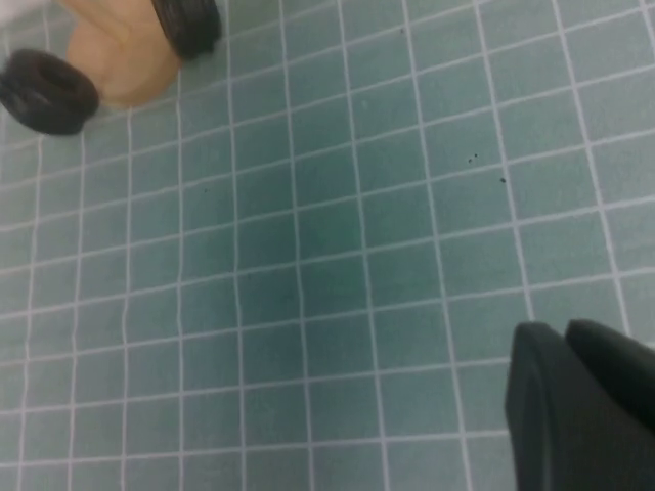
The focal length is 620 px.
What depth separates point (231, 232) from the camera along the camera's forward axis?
1.530 feet

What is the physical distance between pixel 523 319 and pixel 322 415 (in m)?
0.140

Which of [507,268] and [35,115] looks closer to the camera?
[507,268]

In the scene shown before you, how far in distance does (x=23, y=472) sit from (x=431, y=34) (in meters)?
0.452

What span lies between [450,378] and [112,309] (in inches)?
10.59

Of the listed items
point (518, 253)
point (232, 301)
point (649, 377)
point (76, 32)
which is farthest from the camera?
point (76, 32)

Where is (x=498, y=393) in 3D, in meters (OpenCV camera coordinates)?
(0.106, 0.083, 0.366)

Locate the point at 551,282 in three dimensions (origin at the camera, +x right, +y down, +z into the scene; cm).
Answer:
(13.8, 1.8, 37.1)

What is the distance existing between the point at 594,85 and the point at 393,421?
9.71 inches

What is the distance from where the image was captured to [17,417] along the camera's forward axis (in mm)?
496

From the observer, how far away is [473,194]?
0.404 metres

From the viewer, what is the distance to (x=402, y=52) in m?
0.454

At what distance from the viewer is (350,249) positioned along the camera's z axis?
0.426m

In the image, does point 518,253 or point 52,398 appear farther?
point 52,398

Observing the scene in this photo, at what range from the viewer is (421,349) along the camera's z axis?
39.0 cm

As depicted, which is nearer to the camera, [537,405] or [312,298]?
[537,405]

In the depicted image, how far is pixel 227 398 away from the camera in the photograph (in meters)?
0.431

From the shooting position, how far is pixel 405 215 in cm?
41.8

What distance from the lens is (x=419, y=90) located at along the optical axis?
0.440 metres

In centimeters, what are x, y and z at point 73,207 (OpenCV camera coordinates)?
(-21.1, -3.9, 53.3)

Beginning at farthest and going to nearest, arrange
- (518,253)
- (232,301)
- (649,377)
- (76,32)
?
(76,32)
(232,301)
(518,253)
(649,377)

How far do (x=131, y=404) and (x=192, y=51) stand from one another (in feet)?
0.948

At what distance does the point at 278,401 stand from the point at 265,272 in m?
0.092
